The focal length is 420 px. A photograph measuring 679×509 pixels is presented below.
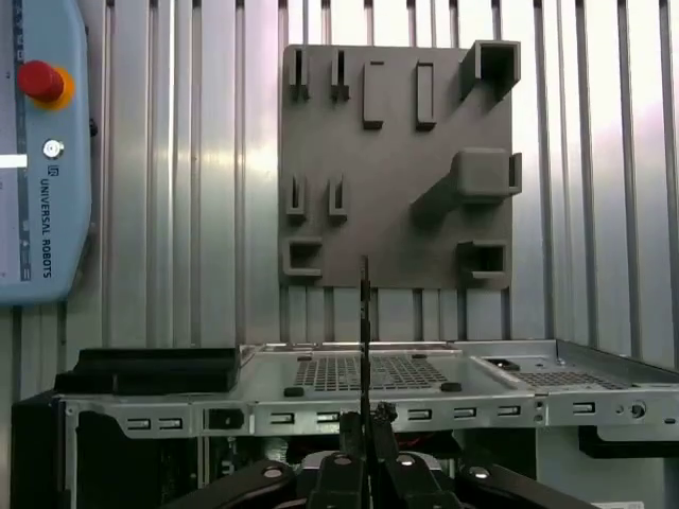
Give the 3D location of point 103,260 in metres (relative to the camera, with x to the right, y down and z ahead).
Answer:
(-0.209, 0.000, 0.372)

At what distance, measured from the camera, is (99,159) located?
37.2 centimetres

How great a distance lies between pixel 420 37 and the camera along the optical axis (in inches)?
15.18

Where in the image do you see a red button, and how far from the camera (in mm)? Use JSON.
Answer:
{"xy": [40, 82], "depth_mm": 315}

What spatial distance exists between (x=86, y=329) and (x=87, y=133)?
0.168 meters

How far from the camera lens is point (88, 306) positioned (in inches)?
14.50

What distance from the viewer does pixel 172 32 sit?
383mm

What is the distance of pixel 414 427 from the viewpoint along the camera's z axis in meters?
0.203

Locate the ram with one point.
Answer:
[364,318]

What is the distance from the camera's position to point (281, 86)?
378 millimetres

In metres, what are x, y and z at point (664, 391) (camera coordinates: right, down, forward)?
(0.162, 0.065, 0.206)

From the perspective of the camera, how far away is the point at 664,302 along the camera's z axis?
1.244 ft

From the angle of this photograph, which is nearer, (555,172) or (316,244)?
(316,244)

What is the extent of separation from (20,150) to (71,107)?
0.179 ft

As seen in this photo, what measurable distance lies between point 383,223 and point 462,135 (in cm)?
10.6

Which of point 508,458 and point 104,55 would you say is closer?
point 508,458

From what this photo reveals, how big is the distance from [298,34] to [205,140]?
130 millimetres

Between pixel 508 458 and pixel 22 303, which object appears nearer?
pixel 508 458

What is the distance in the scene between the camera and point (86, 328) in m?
0.367
